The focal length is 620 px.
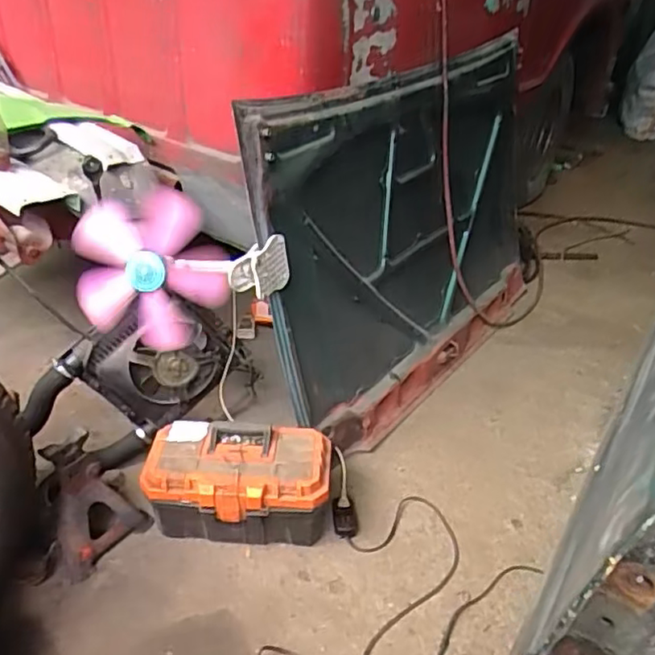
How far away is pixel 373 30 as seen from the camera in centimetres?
148.2

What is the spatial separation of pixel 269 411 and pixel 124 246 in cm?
75.3

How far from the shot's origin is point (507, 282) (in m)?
2.262

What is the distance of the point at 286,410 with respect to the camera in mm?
1767

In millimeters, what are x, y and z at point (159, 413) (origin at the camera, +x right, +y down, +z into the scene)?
(-417, 213, 1539)

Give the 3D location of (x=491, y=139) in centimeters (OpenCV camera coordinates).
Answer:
(55.0, -63.1, 208.0)

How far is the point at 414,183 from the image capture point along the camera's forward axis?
5.731 feet

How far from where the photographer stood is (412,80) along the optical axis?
1658mm

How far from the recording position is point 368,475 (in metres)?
1.583

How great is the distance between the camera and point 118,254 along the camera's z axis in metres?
1.168

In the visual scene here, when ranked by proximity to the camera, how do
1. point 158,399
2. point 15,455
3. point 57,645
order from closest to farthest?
point 15,455 → point 57,645 → point 158,399

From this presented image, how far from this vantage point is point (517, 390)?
1908 millimetres

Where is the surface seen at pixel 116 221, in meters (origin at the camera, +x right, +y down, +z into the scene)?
(-0.396, -0.199, 1.162)

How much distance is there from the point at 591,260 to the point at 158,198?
2095 mm

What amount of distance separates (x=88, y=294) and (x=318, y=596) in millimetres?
780

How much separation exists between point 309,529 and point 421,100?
46.01 inches

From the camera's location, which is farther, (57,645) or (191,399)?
(191,399)

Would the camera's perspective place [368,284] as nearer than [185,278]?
No

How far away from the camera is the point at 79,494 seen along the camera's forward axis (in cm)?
128.6

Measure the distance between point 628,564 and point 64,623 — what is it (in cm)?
127.2

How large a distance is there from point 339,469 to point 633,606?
127.3cm

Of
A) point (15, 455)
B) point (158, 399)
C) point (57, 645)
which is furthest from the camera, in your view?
point (158, 399)
